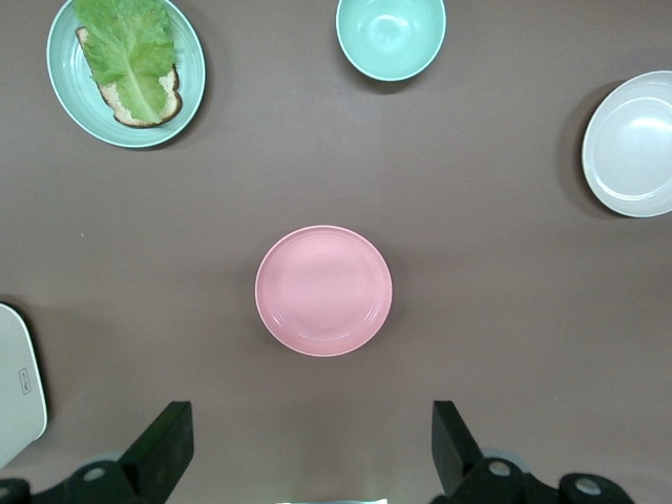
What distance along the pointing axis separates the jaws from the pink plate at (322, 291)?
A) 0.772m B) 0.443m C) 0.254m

B)

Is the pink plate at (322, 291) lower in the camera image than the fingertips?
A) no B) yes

A)

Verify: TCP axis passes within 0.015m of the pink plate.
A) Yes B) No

B)

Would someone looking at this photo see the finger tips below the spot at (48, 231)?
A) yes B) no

A)

